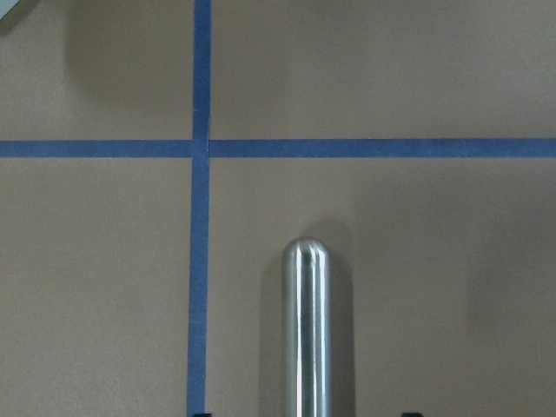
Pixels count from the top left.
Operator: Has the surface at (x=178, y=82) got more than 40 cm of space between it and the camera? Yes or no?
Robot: no
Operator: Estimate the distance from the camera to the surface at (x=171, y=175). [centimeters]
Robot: approximately 22.1 cm
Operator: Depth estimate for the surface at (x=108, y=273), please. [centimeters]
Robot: approximately 22.2 cm
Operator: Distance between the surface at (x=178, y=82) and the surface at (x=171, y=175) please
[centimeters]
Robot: approximately 5.2 cm
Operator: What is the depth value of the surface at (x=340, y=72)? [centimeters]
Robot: approximately 21.4 cm
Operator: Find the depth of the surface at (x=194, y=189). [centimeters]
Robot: approximately 21.9 cm
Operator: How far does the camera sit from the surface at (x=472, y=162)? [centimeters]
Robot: approximately 20.6 cm
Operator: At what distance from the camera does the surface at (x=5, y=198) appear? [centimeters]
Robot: approximately 23.0 cm
